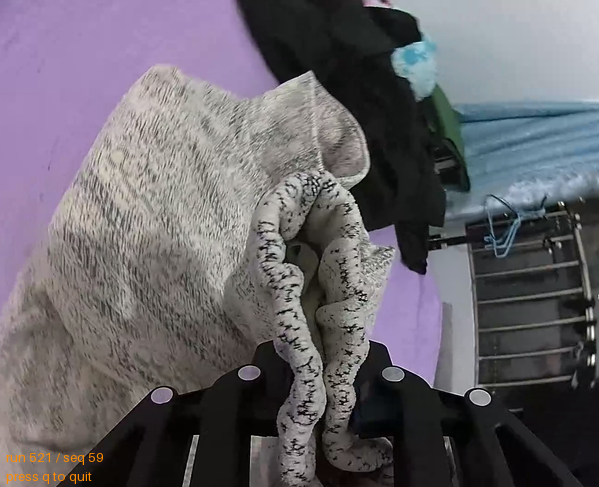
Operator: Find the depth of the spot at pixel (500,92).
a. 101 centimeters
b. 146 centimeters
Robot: a. 101 centimeters
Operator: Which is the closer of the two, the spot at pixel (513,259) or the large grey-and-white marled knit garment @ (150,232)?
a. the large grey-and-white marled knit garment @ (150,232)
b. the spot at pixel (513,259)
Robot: a. the large grey-and-white marled knit garment @ (150,232)
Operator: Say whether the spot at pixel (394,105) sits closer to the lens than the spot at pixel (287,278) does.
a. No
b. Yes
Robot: a. No
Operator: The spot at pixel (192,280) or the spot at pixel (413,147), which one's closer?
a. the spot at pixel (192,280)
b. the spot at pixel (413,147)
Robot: a. the spot at pixel (192,280)
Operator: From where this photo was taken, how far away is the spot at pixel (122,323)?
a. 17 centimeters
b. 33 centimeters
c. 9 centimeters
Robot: a. 17 centimeters
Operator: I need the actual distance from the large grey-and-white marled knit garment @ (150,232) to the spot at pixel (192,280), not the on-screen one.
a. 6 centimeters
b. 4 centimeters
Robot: a. 6 centimeters
